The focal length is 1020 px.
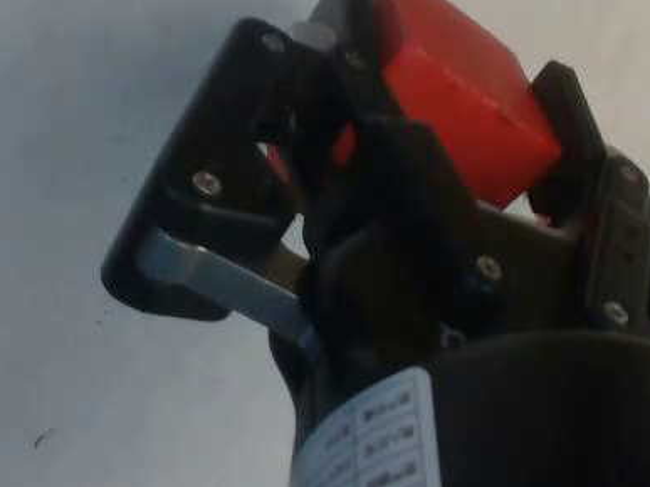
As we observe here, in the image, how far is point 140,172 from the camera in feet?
1.248

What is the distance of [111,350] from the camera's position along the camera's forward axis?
434 mm

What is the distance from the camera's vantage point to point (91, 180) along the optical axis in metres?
0.380

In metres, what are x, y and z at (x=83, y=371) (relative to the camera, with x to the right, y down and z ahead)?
(-0.103, 0.055, 0.439)

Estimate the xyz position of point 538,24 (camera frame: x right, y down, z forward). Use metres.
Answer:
(0.077, -0.079, 0.367)

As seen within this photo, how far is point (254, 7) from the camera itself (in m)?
0.346

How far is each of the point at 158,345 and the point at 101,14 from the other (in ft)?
0.505

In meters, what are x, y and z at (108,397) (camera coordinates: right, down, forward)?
(-0.095, 0.067, 0.451)

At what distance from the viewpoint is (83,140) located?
0.369m

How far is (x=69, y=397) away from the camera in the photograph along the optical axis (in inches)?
17.61

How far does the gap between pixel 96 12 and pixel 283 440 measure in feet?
0.759

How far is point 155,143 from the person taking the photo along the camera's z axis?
0.374 meters

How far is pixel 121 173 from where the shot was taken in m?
0.380

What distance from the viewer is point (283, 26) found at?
1.153 feet

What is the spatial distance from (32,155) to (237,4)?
94mm

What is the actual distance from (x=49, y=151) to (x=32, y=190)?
0.060 feet
